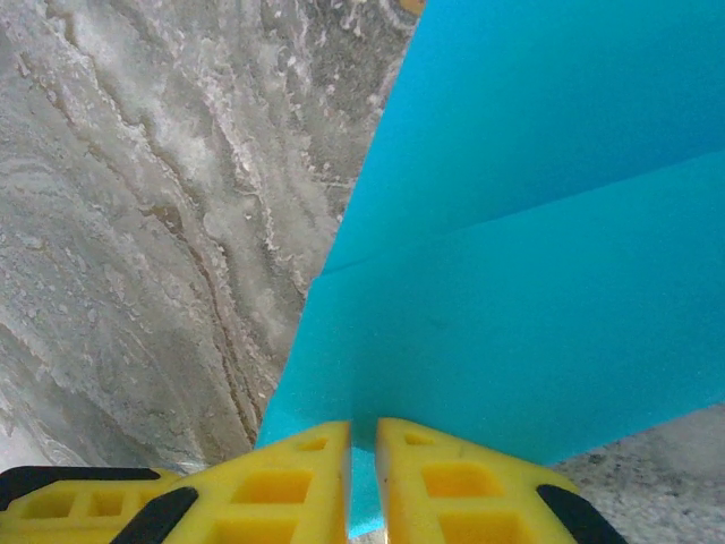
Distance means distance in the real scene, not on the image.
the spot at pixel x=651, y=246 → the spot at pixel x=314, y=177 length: 6 cm.
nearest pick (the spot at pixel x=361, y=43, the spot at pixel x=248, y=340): The spot at pixel x=361, y=43.
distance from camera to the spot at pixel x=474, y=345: 7 cm.
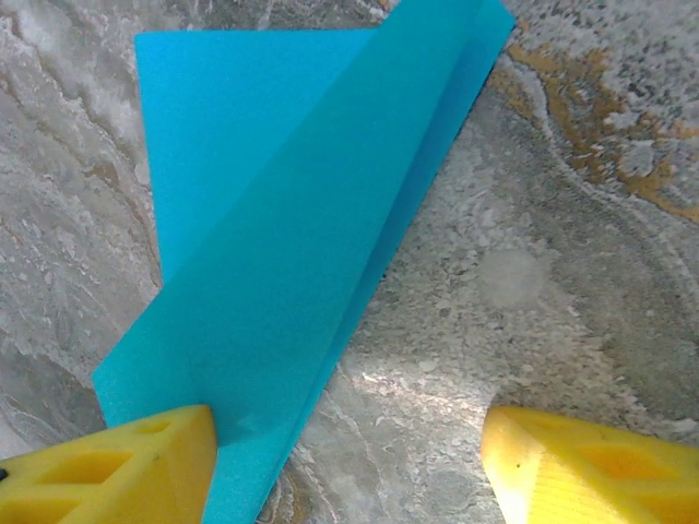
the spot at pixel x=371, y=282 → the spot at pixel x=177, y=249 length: 5 cm.
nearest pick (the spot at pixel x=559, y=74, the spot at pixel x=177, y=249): The spot at pixel x=559, y=74.
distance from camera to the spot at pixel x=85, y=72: 12 cm.
